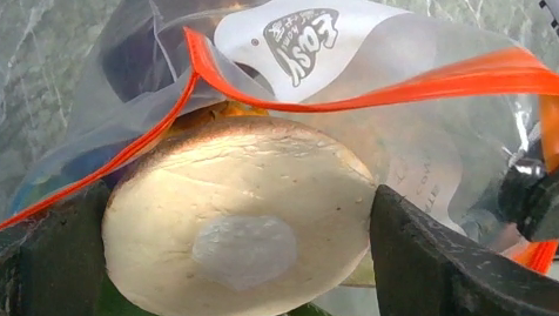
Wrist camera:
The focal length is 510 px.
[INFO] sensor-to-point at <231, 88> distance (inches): 4.6
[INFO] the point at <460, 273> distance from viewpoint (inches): 3.3
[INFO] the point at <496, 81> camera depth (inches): 4.1
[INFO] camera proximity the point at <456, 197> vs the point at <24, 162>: point at <456, 197>
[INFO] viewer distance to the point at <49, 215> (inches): 4.4
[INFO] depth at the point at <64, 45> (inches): 13.1
